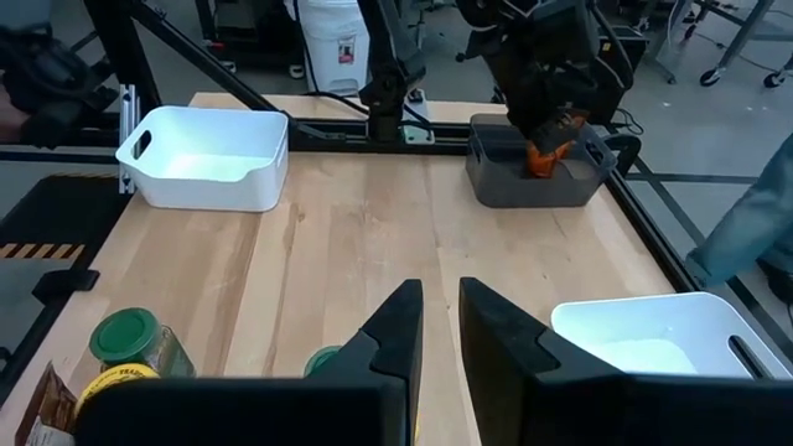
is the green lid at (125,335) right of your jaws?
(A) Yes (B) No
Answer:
(B)
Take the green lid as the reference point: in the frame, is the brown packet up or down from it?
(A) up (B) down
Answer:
(B)
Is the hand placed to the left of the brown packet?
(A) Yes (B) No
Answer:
(B)
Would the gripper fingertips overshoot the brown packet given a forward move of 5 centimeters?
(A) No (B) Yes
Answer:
(A)
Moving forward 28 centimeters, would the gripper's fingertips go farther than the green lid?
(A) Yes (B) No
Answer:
(A)
